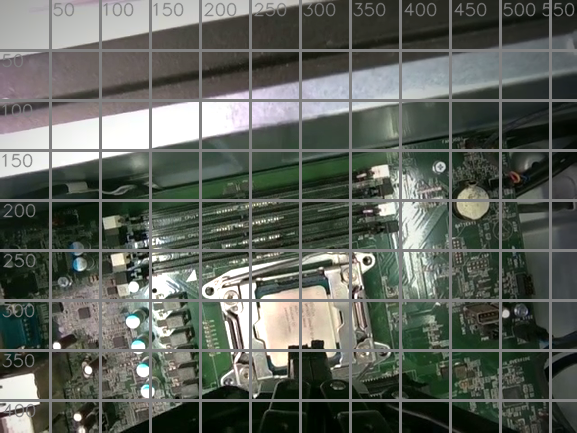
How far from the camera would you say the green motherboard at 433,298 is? I'd say 21.4 cm.
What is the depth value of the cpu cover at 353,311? 20.6 cm, roughly.
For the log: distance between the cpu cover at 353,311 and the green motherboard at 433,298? 5.0 cm
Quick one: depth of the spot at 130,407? 21.1 cm or so.
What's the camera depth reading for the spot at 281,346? I'd say 20.4 cm.
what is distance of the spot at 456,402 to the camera 21.7 cm from the camera.
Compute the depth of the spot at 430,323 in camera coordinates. Around 21.4 cm.
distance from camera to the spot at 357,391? That's 10.8 cm.
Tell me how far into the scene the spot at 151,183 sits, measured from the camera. Roughly 19.8 cm from the viewpoint.
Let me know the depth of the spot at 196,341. Close to 21.0 cm.
